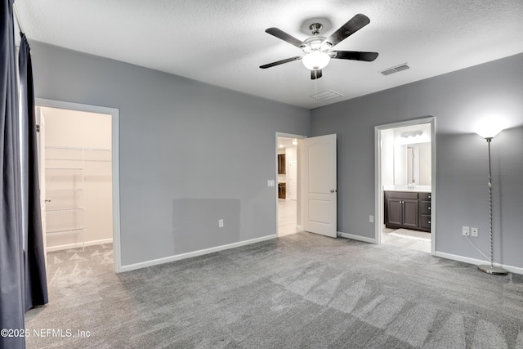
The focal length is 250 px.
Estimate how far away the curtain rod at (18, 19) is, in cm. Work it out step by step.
Edge pixels: (13, 0), (22, 33)
True span ≈ 32.2 cm
Apparent span = √((22 - 13)² + (33 - 0)²) = 34 px
Distance from the camera = focal length · true span / apparent span = 250 · 32.2 / 34 = 236.8 cm
